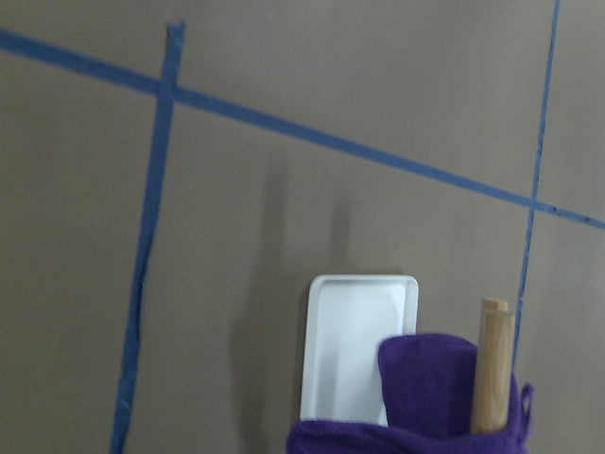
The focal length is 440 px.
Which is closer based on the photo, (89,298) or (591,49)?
(89,298)

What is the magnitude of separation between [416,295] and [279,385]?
139 mm

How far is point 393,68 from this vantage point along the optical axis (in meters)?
0.371

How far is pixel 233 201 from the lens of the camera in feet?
0.950

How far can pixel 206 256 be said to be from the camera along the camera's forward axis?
279 mm

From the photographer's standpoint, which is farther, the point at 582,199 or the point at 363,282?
the point at 582,199

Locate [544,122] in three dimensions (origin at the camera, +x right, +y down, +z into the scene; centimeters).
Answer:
(26.8, -11.9, 48.7)

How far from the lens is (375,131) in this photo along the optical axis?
357mm

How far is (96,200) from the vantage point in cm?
24.6

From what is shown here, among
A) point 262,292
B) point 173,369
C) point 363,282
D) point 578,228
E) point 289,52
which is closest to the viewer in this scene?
point 173,369

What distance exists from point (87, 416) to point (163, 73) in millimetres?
202

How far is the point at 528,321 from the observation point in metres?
0.449

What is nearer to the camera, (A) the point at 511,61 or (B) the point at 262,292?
(B) the point at 262,292

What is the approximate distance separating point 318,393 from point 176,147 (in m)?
0.193

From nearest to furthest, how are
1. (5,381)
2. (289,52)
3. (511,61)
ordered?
(5,381), (289,52), (511,61)

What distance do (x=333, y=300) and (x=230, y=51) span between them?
0.187 m

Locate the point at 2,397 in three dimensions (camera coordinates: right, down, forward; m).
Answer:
(-0.152, 0.085, 0.221)

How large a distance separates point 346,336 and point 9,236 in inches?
8.74

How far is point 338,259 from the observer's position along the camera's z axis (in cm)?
33.1

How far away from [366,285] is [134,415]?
18.2cm

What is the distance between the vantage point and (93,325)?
243mm

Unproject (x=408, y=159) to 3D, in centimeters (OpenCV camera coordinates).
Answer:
(9.0, -6.0, 37.4)

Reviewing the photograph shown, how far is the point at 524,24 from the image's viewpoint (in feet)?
1.580
